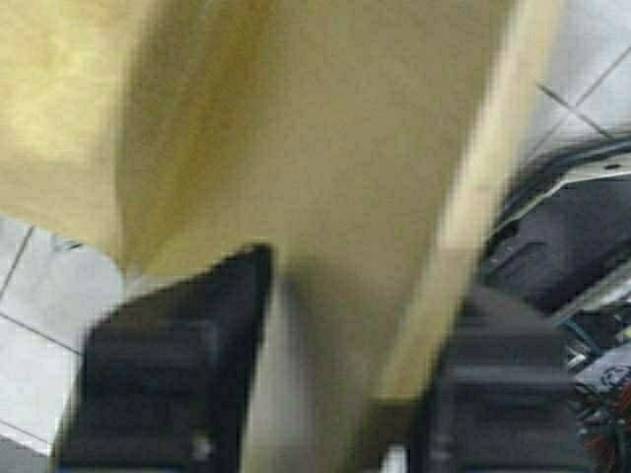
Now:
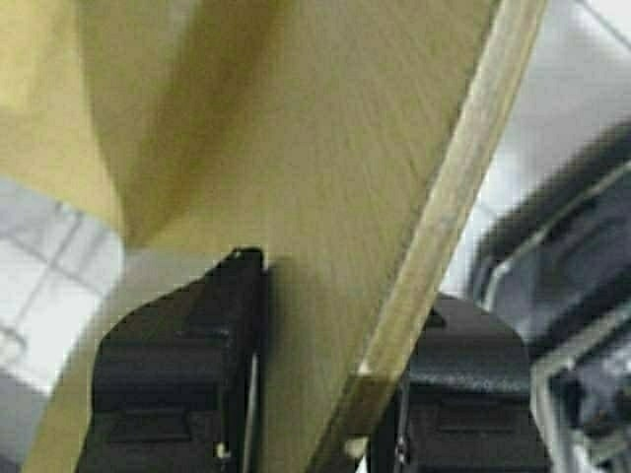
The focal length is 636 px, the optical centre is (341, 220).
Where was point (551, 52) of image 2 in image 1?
out of view
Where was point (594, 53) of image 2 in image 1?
out of view
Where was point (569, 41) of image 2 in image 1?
out of view
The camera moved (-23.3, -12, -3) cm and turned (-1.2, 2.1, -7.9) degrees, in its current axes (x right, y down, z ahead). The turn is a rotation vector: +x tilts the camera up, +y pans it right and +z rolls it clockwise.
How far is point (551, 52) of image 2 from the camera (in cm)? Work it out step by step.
Same point in image 1: out of view, so can't triangulate
Estimated depth: about 79.4 cm
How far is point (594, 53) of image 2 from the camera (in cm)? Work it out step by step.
Same point in image 1: out of view, so can't triangulate
Estimated depth: about 79.0 cm
